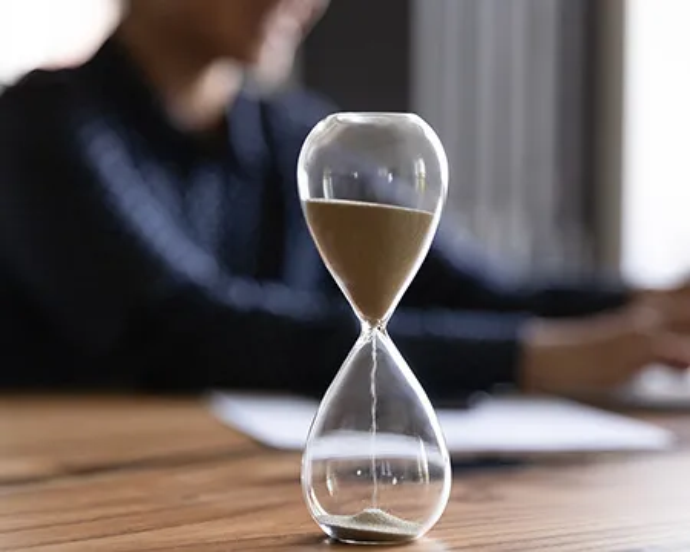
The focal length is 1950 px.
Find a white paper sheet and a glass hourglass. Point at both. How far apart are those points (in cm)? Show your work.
White paper sheet: at (462, 425), depth ~ 112.1 cm
Glass hourglass: at (374, 381), depth ~ 82.2 cm
Gap across the image ~ 6.9 cm
Depth gap = 112.1 - 82.2 = 29.9 cm
Distance = sqrt(gap across the image**2 + depth gap**2) = sqrt(6.9**2 + 29.9**2) = 30.7 cm
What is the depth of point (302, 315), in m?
1.33
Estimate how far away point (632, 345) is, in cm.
129.8
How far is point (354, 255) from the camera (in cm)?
80.3
